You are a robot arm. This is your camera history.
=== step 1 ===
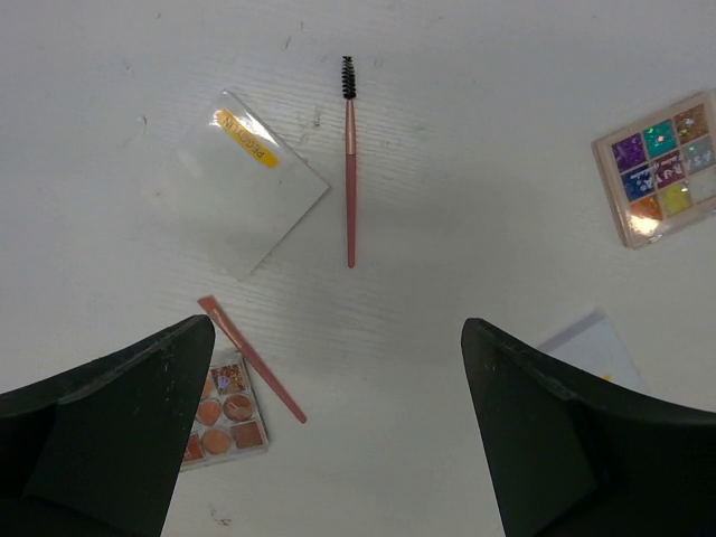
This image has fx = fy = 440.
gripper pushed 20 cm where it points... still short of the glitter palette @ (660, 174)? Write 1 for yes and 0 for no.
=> 0
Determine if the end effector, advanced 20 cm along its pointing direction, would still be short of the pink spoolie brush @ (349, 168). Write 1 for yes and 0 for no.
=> 0
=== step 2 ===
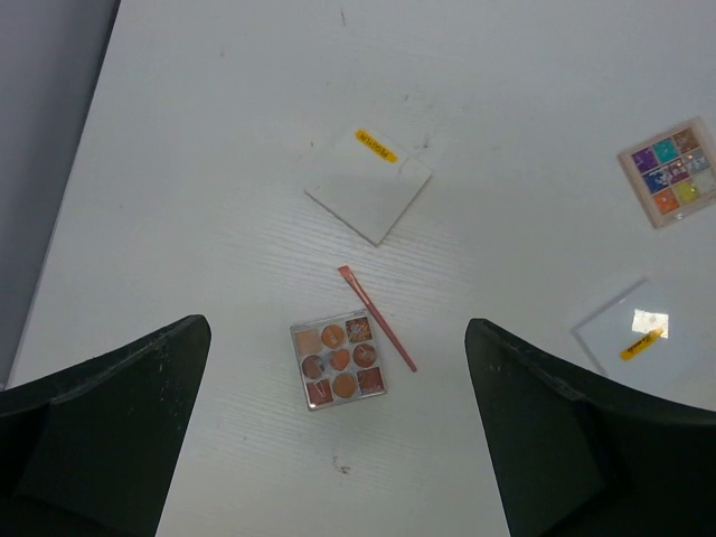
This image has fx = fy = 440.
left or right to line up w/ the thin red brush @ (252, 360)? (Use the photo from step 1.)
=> That's left.
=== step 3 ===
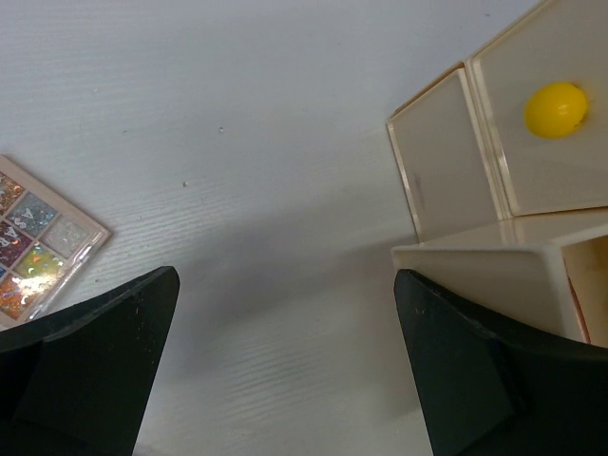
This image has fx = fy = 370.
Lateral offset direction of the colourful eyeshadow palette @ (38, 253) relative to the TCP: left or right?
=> Left, as far as I can tell.
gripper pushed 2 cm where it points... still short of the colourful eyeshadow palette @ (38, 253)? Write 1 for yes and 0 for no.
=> 1
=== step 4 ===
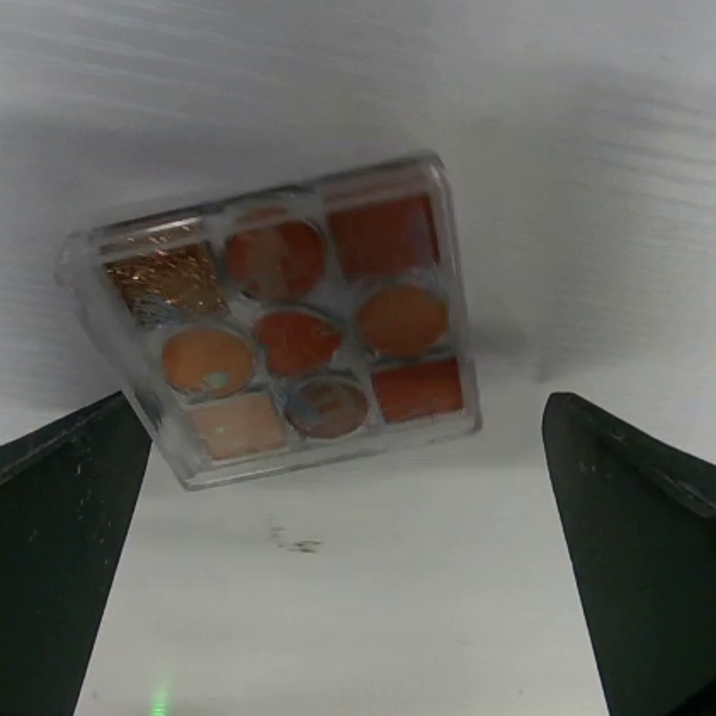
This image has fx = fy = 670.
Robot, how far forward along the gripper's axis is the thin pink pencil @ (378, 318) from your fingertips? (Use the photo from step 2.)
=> It's 11.7 cm.
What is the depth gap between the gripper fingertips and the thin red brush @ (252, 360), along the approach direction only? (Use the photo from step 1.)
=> 5.0 cm ahead.
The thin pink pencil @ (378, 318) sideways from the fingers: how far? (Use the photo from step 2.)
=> Just about 2.5 cm right.
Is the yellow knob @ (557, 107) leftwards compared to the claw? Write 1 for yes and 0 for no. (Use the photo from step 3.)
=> 0
